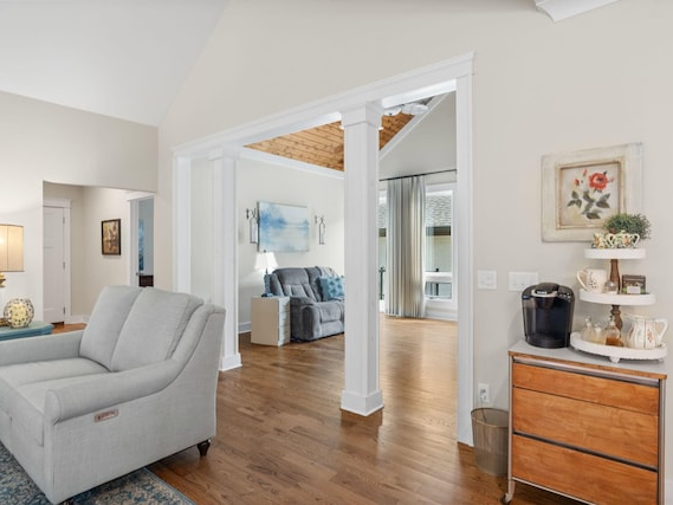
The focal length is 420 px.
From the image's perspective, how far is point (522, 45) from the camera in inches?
97.1

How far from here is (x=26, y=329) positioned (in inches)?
137

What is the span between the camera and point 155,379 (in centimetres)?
219

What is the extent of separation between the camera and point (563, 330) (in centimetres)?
213

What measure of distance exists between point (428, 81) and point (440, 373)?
9.18 feet

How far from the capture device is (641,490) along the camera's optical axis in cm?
177

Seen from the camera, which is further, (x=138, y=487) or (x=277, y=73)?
(x=277, y=73)

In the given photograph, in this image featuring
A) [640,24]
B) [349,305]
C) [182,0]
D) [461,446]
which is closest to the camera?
[640,24]

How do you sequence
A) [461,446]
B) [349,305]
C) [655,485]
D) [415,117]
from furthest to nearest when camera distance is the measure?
1. [415,117]
2. [349,305]
3. [461,446]
4. [655,485]

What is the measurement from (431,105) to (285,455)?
6.53m

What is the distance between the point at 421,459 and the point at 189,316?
164cm

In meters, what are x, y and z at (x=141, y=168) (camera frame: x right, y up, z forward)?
(-2.39, 1.03, 5.02)

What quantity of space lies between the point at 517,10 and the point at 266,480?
10.0ft

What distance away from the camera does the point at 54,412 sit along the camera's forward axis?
5.98 ft

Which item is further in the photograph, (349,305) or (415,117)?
(415,117)

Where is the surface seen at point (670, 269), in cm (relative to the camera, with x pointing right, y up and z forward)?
(162, -8, 205)

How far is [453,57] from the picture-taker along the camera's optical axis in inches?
107

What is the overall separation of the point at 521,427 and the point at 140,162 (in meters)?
4.84

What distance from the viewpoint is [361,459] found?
8.20ft

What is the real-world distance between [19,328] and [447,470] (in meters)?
3.58

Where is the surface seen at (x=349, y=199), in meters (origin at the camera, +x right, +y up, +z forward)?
(0.10, 0.42, 3.24)

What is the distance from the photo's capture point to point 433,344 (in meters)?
5.47

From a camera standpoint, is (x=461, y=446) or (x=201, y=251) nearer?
(x=461, y=446)
